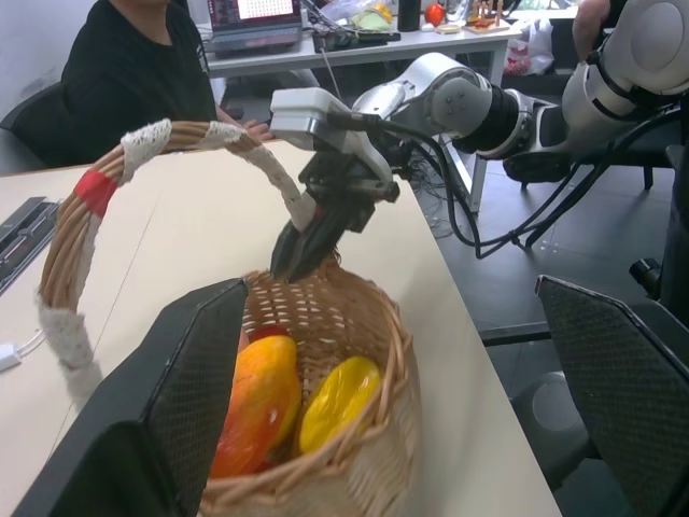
How far back from the lens is the person at (141, 66)?
Answer:
910 mm
Is the distance from the camera to the spot at (95, 53) smaller than the distance from the camera to the spot at (156, 338)? Answer yes or no.
Answer:
no
Give me the depth of the spot at (470, 488).
Answer:
301 mm
whether the spot at (405, 218) is farther from the viewer than the spot at (284, 452)
Answer yes or no.
Answer:
yes
Quick check: how far is the spot at (95, 53) from the person at (141, 66)?
Answer:
88 mm
